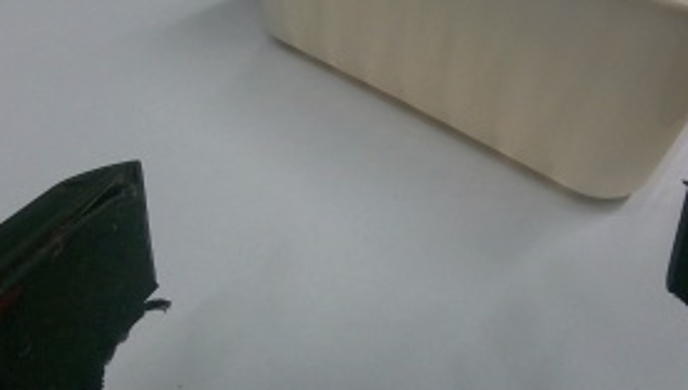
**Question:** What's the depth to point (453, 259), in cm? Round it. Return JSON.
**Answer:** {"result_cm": 20}

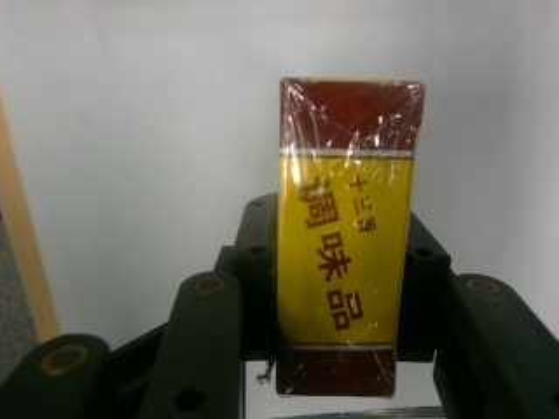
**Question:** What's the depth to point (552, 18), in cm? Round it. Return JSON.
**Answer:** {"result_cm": 20}

